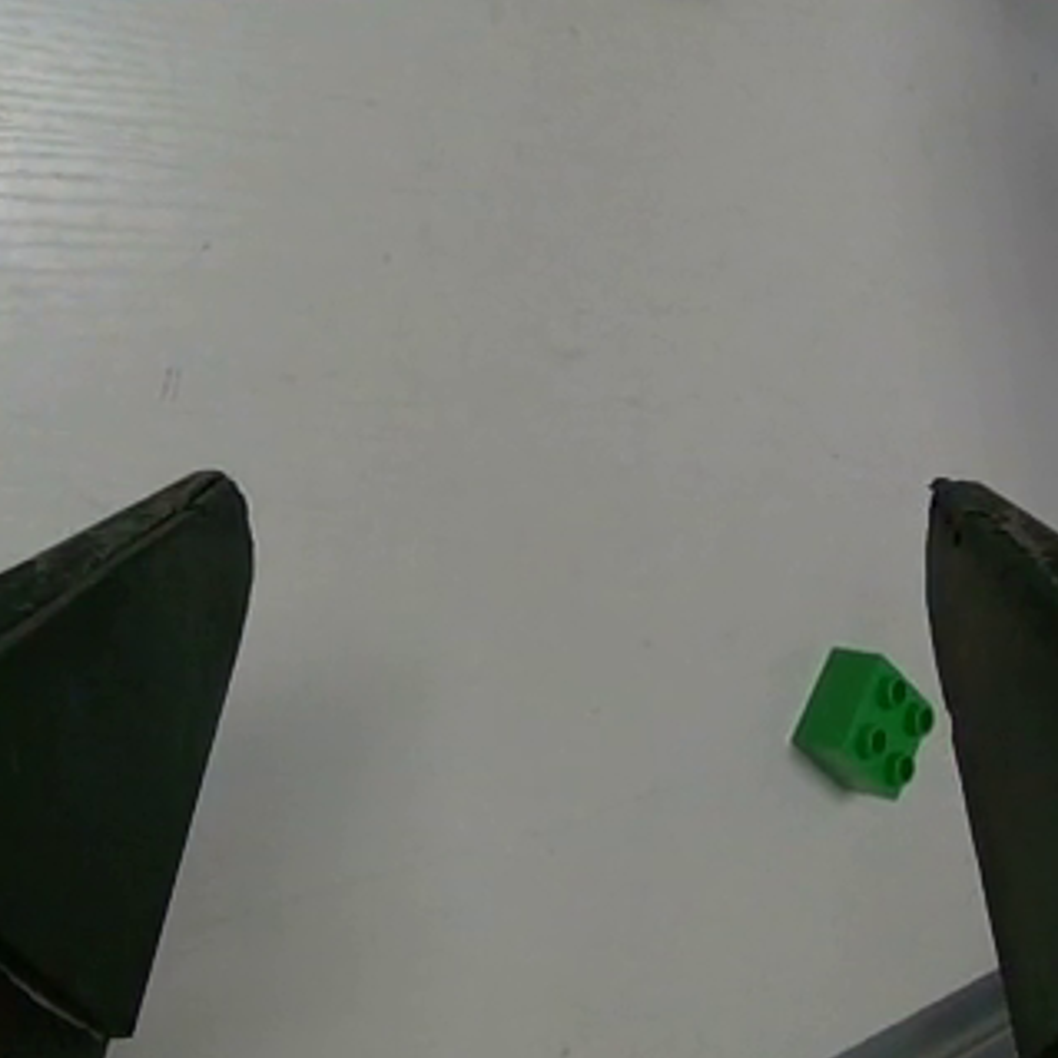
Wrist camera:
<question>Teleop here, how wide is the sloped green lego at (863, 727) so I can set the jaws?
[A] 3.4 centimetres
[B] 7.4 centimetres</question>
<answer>[A]</answer>
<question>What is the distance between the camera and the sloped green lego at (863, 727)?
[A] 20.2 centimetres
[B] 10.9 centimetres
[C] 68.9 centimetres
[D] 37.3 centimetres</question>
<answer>[D]</answer>
